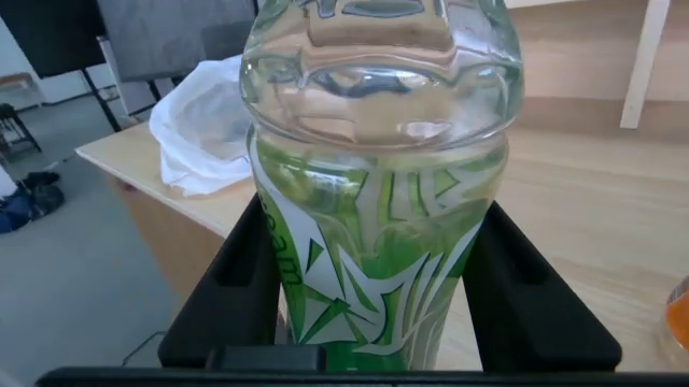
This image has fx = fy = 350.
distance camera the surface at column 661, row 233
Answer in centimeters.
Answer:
30.1 centimeters.
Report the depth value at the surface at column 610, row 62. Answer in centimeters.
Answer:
50.5 centimeters.
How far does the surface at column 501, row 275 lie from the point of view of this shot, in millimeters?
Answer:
83 millimeters.
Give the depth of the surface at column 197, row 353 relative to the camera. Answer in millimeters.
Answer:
65 millimeters.
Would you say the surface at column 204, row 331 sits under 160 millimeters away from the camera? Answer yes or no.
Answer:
Yes.
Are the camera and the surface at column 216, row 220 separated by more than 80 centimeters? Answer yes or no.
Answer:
No.
